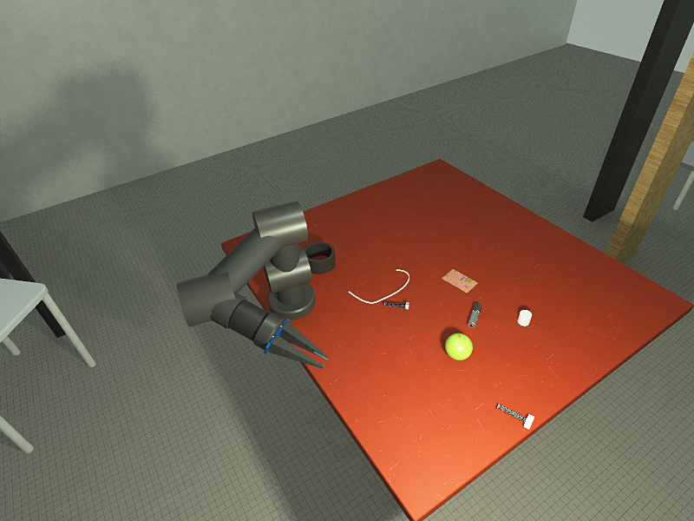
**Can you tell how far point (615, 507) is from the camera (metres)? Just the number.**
1.41

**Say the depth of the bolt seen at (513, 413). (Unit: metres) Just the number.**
0.94

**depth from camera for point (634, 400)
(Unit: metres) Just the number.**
1.69

